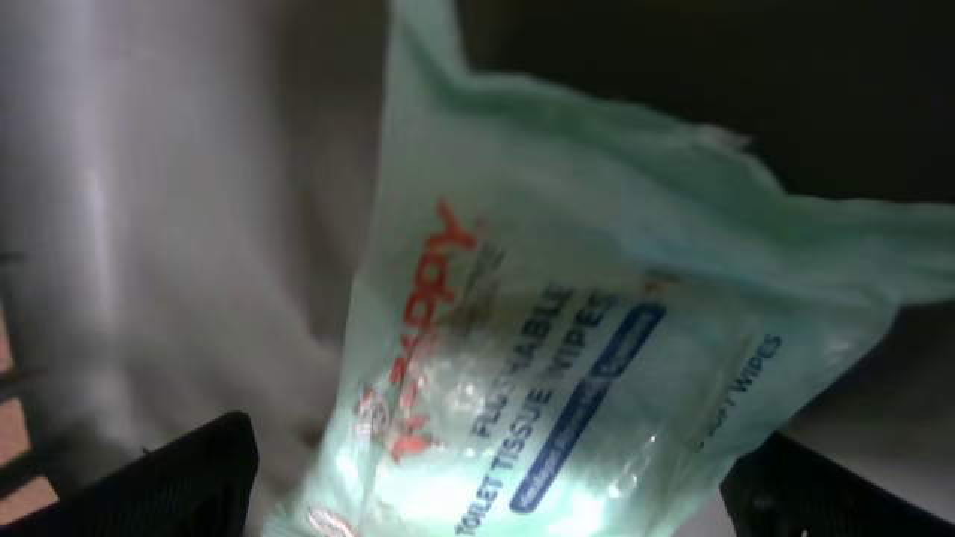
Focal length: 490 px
is the packet on the gripper's right side
True or false?
True.
Which direction, up or down in its own view, must the hand go to point right at the packet?
Up.
